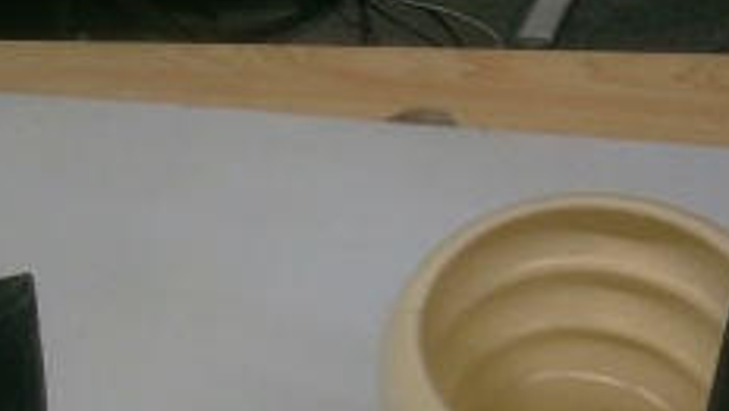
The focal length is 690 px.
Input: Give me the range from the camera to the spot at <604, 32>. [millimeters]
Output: 1474
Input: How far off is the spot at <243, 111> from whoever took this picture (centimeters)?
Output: 44.4
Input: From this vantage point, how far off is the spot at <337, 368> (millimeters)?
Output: 290
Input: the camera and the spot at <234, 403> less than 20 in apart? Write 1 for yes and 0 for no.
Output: 1
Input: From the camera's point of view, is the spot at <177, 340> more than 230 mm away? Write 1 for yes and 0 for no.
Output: 1
